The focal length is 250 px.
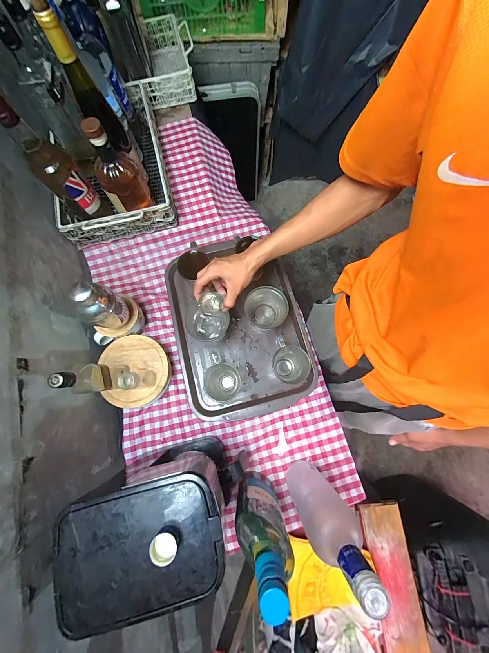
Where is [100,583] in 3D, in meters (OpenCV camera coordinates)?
(-0.165, 0.293, 0.297)

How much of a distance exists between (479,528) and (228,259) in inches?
41.91

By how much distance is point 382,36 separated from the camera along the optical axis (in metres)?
0.83

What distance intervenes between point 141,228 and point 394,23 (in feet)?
3.61

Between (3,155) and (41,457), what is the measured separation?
53.1cm

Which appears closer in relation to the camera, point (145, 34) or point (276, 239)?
point (276, 239)

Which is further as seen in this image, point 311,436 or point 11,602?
point 311,436

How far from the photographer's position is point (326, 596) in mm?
679

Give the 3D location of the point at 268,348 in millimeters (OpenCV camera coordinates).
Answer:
(58, 51, 610)

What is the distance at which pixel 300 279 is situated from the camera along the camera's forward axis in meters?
1.36

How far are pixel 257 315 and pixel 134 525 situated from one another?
42.8 cm

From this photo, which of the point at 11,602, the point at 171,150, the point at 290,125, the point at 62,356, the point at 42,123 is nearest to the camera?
the point at 11,602

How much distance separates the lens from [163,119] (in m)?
0.70

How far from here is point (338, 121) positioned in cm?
109.2

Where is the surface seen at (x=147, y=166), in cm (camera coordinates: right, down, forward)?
(-26.8, -44.4, 67.7)

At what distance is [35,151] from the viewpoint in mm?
429

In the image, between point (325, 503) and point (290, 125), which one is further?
point (290, 125)

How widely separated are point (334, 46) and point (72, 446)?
1383 mm

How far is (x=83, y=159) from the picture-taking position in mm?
624

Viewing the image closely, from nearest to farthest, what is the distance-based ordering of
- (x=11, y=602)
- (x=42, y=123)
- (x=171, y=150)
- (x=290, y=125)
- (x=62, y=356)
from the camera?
(x=11, y=602)
(x=62, y=356)
(x=42, y=123)
(x=171, y=150)
(x=290, y=125)

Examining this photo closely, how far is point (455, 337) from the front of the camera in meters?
0.26

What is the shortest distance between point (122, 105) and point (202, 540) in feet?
2.94

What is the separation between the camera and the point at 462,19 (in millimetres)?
166
